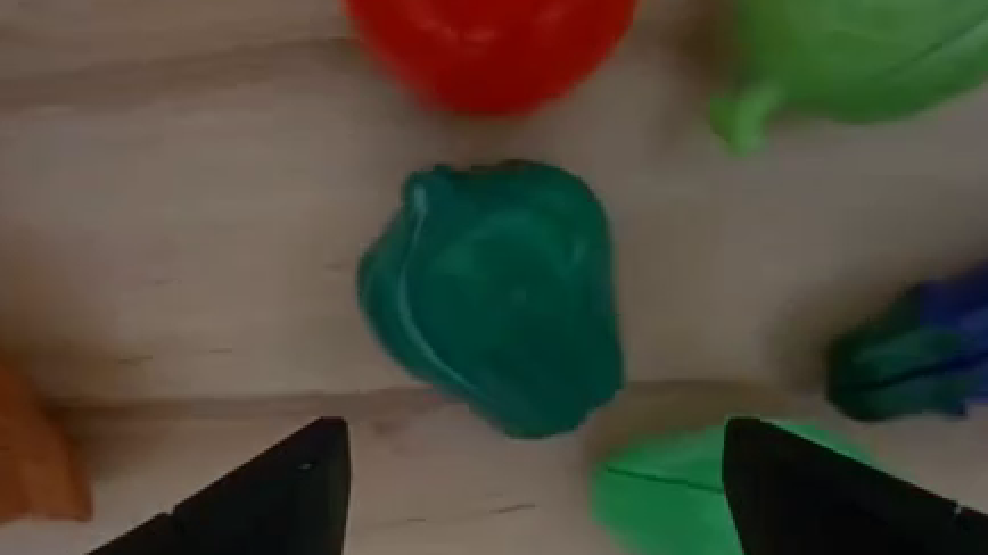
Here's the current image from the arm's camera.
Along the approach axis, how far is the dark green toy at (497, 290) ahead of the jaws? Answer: Approximately 2.6 cm
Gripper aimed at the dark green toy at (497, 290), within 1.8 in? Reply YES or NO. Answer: YES
